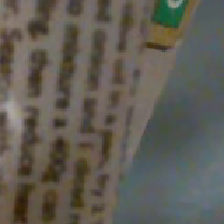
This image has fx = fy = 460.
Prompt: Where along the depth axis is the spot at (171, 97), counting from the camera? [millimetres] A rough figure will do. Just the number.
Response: 137

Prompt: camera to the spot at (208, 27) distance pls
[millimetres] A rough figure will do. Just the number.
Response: 133

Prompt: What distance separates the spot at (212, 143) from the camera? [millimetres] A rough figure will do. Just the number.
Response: 141

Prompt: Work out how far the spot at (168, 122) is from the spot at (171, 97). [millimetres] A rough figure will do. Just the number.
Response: 7

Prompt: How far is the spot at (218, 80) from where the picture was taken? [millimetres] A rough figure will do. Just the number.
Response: 137

